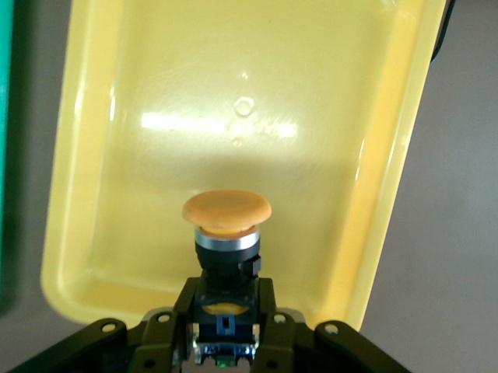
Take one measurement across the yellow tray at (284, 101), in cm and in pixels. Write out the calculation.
Actual size ≈ 27.0 cm
Edges: (54, 159), (402, 164)
Apparent size = √((402 − 54)² + (164 − 159)²) = 348 px
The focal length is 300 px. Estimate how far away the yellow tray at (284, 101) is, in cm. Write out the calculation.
Distance = focal length × actual size / apparent size = 300 × 27.0 / 348 = 23.3 cm
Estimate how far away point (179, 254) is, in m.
0.27
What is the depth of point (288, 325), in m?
0.11
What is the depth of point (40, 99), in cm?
24.4
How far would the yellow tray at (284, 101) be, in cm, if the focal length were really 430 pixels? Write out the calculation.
Distance = focal length × actual size / apparent size = 430 × 27.0 / 348 = 33.4 cm
